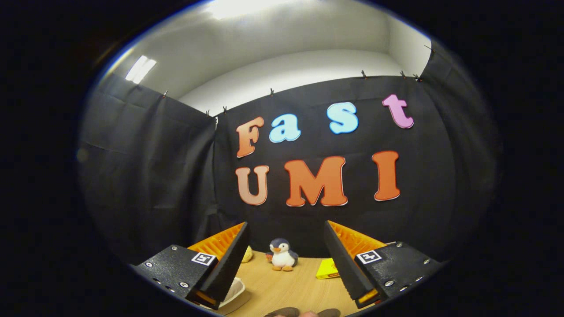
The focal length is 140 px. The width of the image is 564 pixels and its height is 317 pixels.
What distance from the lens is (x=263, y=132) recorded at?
112.9cm

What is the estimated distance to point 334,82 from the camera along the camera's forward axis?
3.022 ft

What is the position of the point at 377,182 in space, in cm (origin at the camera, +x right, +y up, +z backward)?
(48.8, -11.3, -65.4)

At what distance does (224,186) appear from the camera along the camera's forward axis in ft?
4.052

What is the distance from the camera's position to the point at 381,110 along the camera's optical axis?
0.702 meters

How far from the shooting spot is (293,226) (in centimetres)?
83.6

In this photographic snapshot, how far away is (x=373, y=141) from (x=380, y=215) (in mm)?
469

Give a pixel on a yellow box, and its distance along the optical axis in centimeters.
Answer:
(327, 268), 46.0 centimeters

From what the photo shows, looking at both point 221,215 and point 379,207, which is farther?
point 221,215

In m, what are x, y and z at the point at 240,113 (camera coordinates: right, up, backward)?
(-0.481, 0.616, -1.382)

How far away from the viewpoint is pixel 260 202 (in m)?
1.001

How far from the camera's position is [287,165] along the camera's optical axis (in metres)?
0.946

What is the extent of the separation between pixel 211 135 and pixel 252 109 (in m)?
0.601

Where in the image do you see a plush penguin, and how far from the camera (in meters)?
[282,255], 0.580 meters

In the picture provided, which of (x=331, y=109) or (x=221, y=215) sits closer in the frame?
(x=331, y=109)

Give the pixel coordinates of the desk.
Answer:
[282,286]

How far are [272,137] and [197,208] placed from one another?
3.211 ft

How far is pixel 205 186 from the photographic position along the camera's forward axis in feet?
3.988

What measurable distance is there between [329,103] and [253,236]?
1254 millimetres

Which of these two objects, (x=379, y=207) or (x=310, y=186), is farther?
(x=310, y=186)
